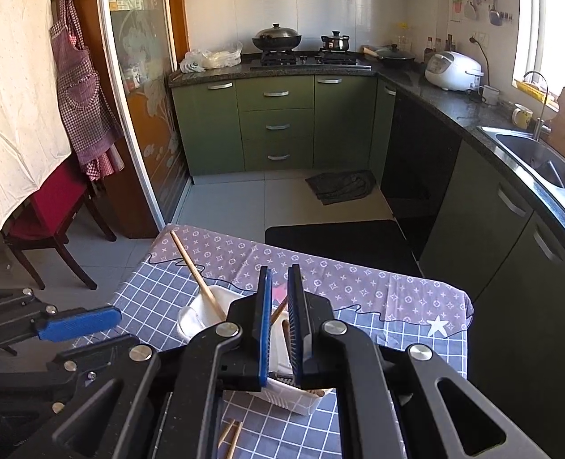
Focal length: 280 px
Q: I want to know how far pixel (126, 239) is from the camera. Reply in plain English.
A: The camera is separated from pixel (126, 239) by 151.0 centimeters.
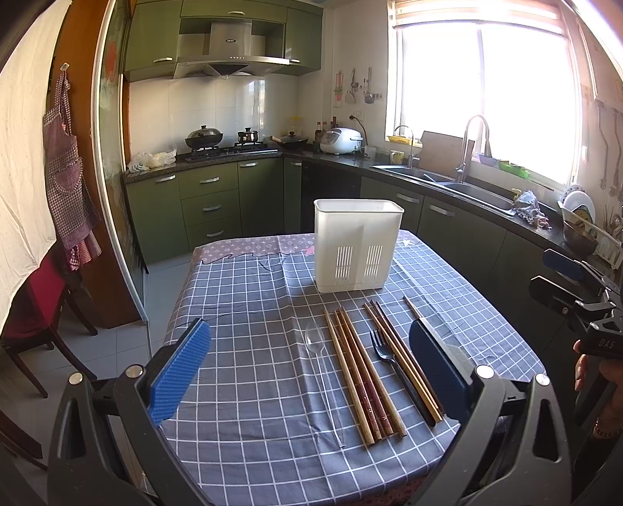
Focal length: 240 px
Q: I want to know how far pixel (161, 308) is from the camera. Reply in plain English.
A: The camera is separated from pixel (161, 308) by 129.5 centimeters.
